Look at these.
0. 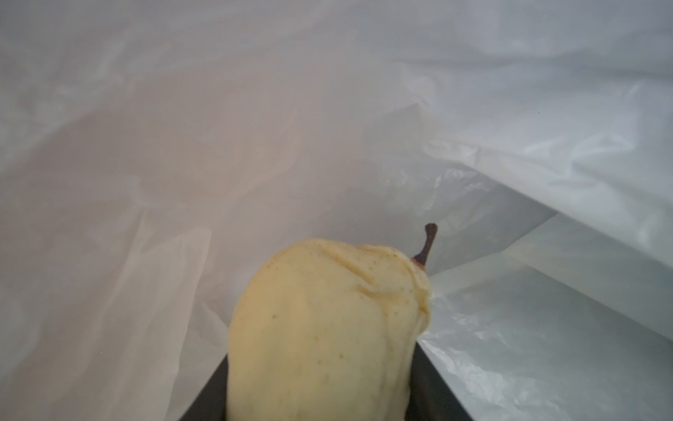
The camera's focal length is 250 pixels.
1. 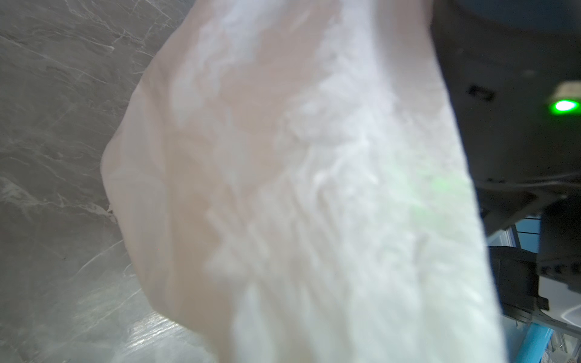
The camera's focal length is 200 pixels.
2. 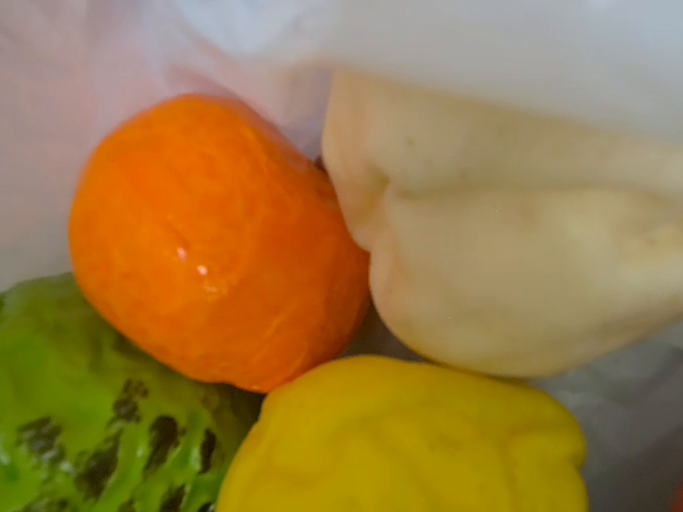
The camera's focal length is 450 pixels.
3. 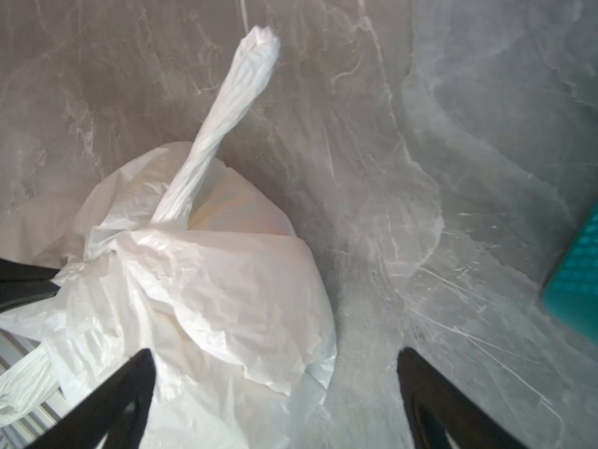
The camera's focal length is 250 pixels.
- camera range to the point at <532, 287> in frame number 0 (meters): 0.147
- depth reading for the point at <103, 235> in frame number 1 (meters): 0.195
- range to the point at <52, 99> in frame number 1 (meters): 0.187
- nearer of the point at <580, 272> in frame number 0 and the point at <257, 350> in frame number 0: point at <257, 350> in frame number 0
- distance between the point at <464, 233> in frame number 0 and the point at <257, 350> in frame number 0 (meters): 0.150
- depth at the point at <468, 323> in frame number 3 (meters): 0.262
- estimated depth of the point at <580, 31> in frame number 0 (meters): 0.158
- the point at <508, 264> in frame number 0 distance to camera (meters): 0.154
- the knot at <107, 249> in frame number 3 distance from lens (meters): 0.146
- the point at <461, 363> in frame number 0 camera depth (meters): 0.156
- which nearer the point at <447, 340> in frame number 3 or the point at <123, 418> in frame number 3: point at <123, 418> in frame number 3
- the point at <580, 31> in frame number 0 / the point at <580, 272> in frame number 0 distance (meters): 0.137
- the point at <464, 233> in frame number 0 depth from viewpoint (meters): 0.168
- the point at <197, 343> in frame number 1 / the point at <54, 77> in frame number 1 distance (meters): 0.285
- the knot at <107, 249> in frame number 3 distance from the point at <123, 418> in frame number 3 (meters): 0.104
